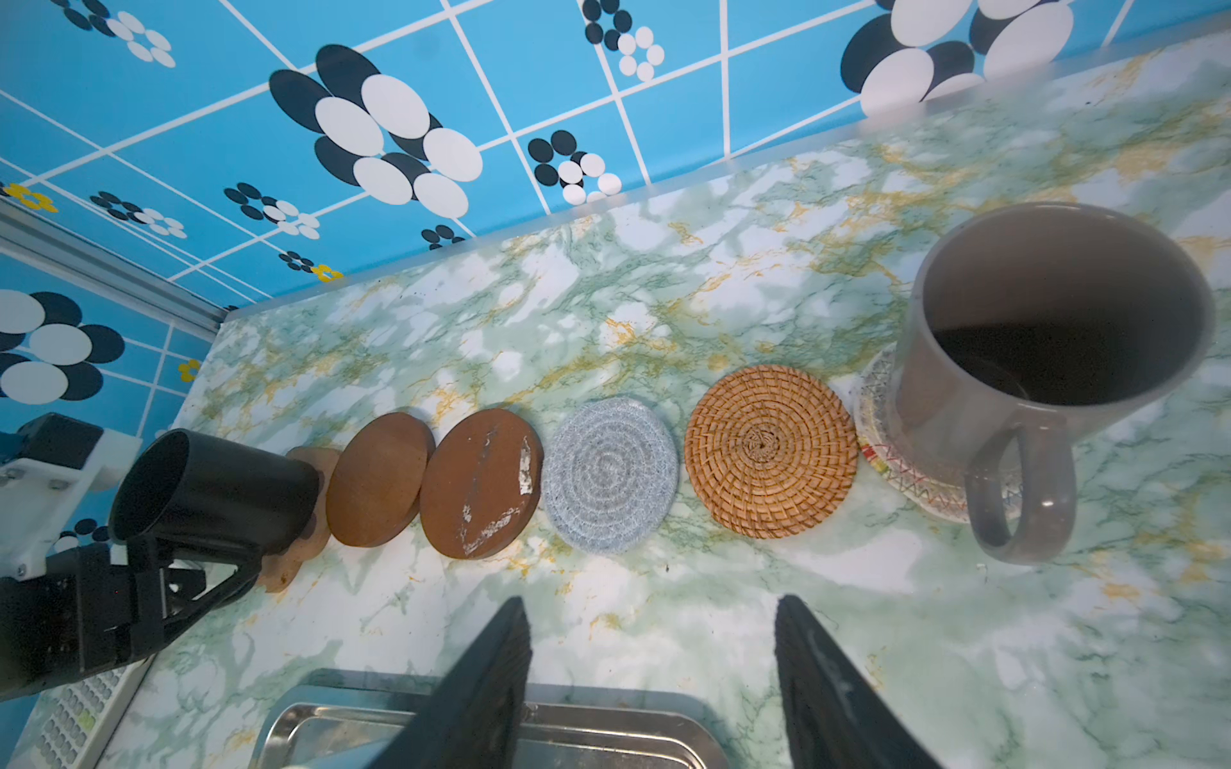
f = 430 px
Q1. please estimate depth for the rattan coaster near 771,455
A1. about 27.1 cm

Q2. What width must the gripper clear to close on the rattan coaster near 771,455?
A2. about 10.5 cm

